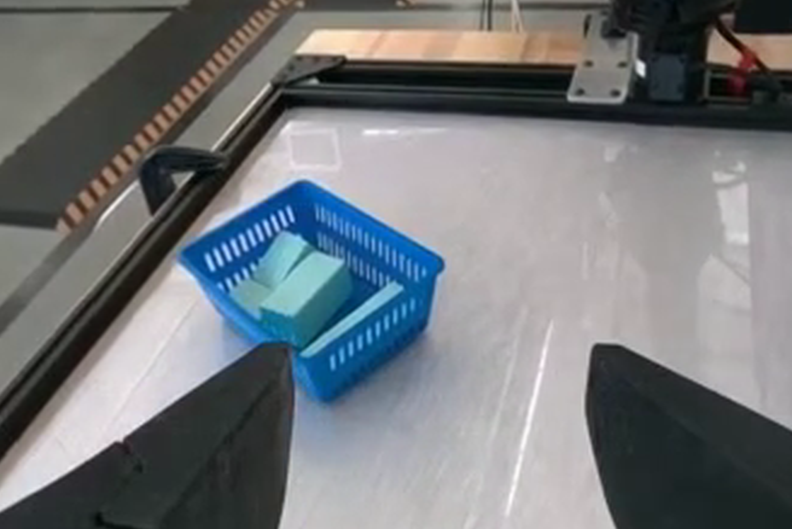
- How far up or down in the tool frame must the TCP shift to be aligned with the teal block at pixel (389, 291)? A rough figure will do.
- down by 15 cm
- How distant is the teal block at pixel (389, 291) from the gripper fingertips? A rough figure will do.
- 40 cm
